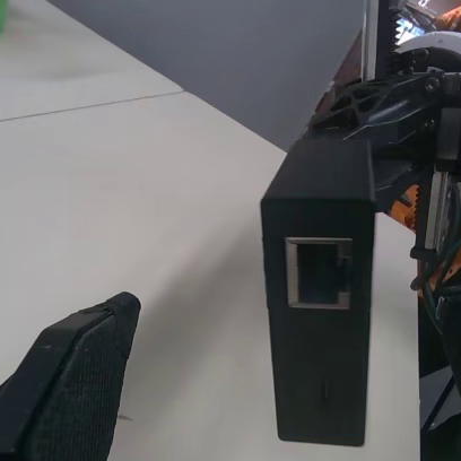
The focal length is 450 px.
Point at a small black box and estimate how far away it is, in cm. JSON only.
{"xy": [316, 206], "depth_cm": 7.4}
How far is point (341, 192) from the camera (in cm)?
7.5
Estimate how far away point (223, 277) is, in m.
0.351
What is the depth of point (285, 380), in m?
0.090
